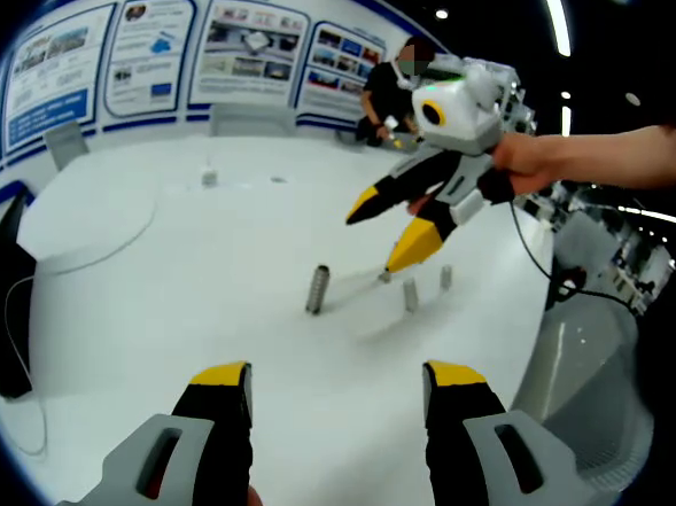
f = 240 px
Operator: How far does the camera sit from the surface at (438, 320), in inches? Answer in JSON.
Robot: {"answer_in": 11.1}
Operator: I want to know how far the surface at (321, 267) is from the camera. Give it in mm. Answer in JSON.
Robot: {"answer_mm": 225}
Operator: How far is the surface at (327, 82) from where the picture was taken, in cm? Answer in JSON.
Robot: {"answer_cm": 202.1}
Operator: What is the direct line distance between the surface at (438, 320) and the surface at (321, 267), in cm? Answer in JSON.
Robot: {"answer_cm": 17.0}
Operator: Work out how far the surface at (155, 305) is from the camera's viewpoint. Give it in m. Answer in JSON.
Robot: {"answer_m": 0.195}
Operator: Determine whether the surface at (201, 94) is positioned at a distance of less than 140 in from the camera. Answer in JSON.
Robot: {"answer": true}
